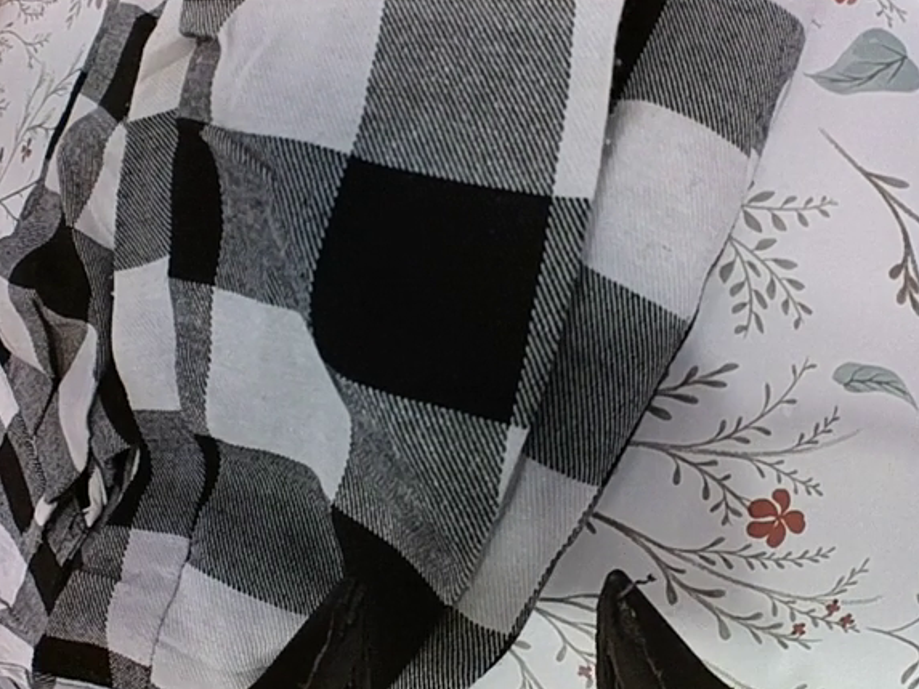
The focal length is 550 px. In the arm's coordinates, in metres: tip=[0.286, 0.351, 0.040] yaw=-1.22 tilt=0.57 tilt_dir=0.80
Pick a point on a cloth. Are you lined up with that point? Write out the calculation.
Cloth: pixel (345, 282)
Where the gripper would land: (492, 582)
Offset right in the picture ≈ -0.026 m
Offset up in the picture ≈ 0.061 m
Picture right, in the arm's axes = (cos(yaw), sin(yaw)) = (cos(-1.22), sin(-1.22)) = (0.344, -0.939)
Picture up, in the arm's axes = (-sin(yaw), cos(yaw)) = (0.939, 0.344)
Move = offset right × picture right + offset up × picture up = -0.026 × (0.344, -0.939) + 0.061 × (0.939, 0.344) = (0.048, 0.045) m
Goal = tip + move = (0.286, 0.351) + (0.048, 0.045) = (0.334, 0.396) m
Distance to move = √(0.048² + 0.045²) = 0.066 m
Lined up (within 0.02 m)? 0.066 ≥ 0.02, so no
